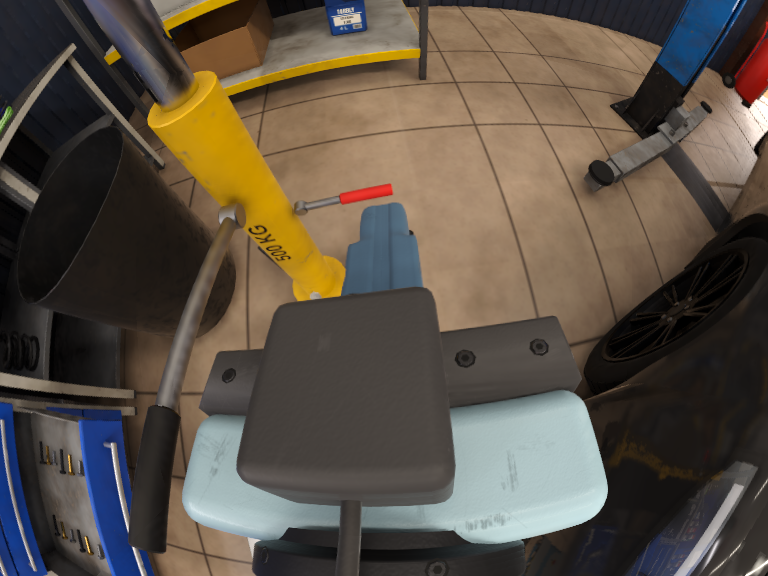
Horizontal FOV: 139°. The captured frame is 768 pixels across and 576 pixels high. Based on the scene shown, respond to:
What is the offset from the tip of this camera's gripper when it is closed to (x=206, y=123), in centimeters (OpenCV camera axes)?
(-16.2, -11.9, 7.2)

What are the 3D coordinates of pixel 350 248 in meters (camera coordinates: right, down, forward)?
(-0.013, -0.016, 0.123)

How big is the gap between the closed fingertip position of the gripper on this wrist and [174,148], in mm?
241

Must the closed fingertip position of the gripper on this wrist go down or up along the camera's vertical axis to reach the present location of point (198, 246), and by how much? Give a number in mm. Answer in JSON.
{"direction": "up", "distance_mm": 95}

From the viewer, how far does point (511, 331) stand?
7.1cm

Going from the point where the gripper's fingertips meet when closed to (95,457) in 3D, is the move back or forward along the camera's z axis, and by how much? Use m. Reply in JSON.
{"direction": "forward", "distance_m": 0.230}

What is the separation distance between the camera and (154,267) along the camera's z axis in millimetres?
649

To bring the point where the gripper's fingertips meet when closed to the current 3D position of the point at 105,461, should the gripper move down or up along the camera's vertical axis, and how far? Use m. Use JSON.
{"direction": "down", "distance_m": 0.397}

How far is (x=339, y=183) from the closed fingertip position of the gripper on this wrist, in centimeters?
111.1

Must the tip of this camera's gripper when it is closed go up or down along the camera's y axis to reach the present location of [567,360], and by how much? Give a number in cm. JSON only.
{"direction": "down", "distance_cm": 4.6}

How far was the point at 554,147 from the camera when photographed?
1190mm

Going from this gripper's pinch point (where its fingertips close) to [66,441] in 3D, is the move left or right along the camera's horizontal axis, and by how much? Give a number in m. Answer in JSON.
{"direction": "left", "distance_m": 0.871}

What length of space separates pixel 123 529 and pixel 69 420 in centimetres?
26.5

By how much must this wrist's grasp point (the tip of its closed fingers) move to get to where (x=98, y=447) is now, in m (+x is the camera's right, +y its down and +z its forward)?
(-0.595, 0.362, 0.249)

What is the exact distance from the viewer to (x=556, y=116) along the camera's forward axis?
4.106 ft

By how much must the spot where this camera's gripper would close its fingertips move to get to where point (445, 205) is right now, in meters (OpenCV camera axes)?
(0.225, -0.274, 0.969)

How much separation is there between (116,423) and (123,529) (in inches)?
9.85

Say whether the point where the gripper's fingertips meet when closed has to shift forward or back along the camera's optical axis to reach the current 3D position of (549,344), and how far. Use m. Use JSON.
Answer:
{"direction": "back", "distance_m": 0.090}

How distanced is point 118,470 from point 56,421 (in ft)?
1.300

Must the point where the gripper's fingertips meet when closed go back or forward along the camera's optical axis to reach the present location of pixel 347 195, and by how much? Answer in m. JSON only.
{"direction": "forward", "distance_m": 0.271}
